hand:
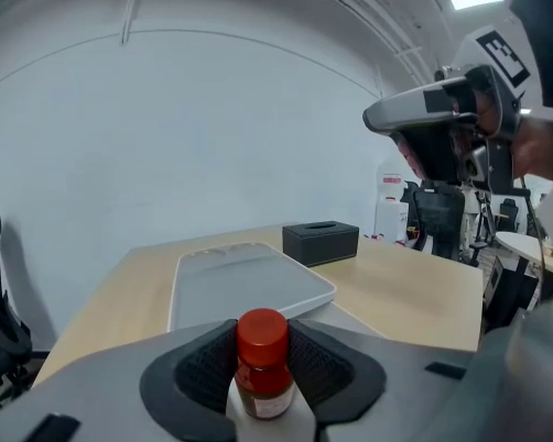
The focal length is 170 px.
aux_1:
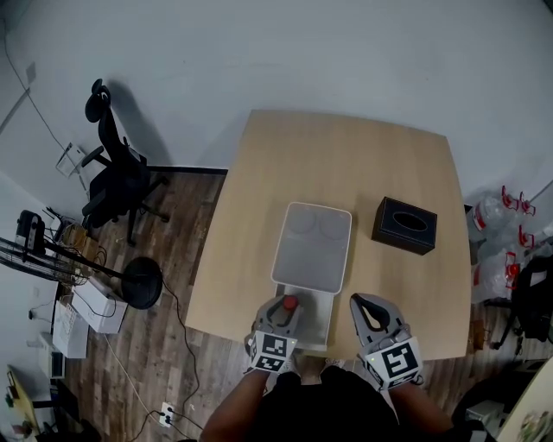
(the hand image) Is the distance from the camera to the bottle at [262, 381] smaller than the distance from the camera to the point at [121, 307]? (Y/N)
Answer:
Y.
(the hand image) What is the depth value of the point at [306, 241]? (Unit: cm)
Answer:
41.0 cm.
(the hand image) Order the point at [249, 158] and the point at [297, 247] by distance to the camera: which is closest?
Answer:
The point at [297, 247].
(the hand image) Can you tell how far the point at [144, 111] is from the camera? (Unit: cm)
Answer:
64.9 cm.
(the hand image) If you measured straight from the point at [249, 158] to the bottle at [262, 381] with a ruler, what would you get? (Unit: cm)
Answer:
104.5 cm.
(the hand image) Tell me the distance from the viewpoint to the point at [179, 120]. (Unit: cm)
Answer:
75.2 cm.
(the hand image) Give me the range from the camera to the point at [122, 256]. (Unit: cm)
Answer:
67.0 cm.
